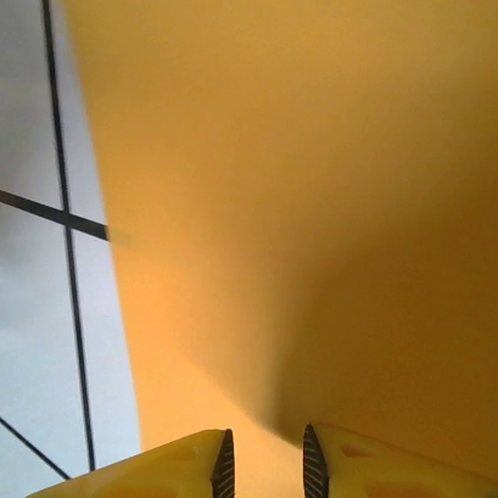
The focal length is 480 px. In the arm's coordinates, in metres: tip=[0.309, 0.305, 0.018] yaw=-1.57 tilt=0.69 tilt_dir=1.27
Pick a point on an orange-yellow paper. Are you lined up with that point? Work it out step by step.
Orange-yellow paper: pixel (345, 162)
Going straight down, the gripper lands at: (289, 435)
Error right in the image ≈ 0.012 m
Error up in the image ≈ 0.054 m
Image right, in the arm's axes = (cos(yaw), sin(yaw)) = (cos(-1.57), sin(-1.57)) = (0.001, -1.000)
Image up, in the arm's axes = (-sin(yaw), cos(yaw)) = (1.000, 0.001)
Move = error right · image right + error up · image up = 0.012 · (0.001, -1.000) + 0.054 · (1.000, 0.001) = (0.054, -0.012) m
Goal = tip + move = (0.309, 0.305) + (0.054, -0.012) = (0.363, 0.293) m
Length of the move = √(0.054² + (-0.012)²) = 0.055 m
Lined up (within 0.02 m)? 0.055 ≥ 0.02, so no
